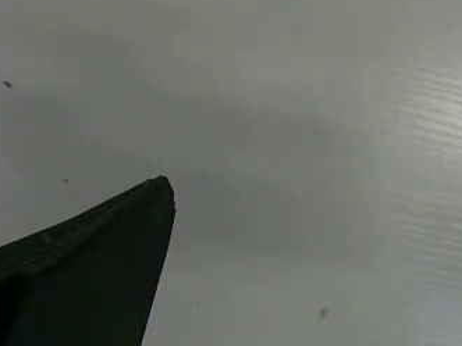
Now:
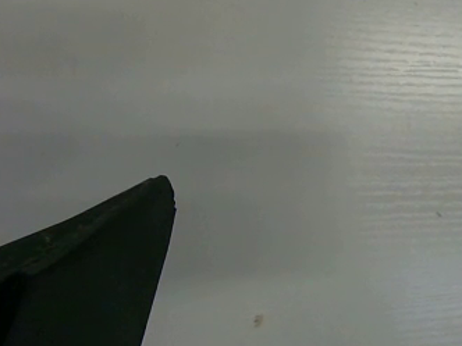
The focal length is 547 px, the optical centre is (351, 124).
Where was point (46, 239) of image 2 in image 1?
on the gripper
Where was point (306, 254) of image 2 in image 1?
[384, 259]
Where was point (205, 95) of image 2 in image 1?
[324, 86]
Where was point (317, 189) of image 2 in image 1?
[408, 198]
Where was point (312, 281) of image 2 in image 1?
[383, 286]
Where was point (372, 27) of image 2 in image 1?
out of view
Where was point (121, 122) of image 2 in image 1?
[243, 95]
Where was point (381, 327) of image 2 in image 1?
out of view
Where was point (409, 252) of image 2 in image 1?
out of view
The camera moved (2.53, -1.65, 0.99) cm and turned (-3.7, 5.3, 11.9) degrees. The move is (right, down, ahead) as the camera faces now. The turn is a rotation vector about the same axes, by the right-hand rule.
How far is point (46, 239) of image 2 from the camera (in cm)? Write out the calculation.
Match in image 1: it moves with the camera, so can't triangulate
Estimated depth ≈ 9.9 cm
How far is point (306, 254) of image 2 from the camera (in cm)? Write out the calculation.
Match in image 1: (384, 259)
Lens distortion: small
With the camera's turn undone = (384, 259) rotated by (3.7, -5.3, -11.9) degrees = (357, 218)
Shift in x = 357 - 306 = 51 px
Pixels from centre = 357 - 351 = 6 px
Depth = (focal length * move right - pixels from centre * move ahead) / shift = (547 * 2.53 - 6 * 0.99) / 51 = (1383.91 - 5.94) / 51 = 1377.97 / 51 = 27.0 cm
